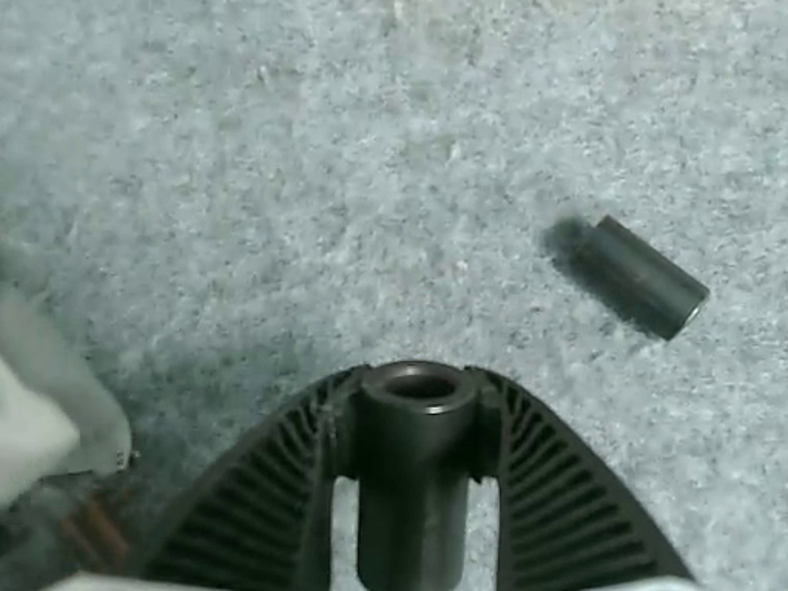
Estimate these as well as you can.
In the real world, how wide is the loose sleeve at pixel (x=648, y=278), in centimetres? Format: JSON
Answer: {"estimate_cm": 2.0}
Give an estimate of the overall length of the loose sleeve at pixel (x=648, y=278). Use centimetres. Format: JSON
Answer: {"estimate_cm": 3.5}
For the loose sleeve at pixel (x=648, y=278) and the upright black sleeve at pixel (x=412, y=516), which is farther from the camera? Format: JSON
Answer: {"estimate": "loose sleeve"}
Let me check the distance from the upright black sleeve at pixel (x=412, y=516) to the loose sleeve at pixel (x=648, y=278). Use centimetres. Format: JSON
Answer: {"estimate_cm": 9.3}
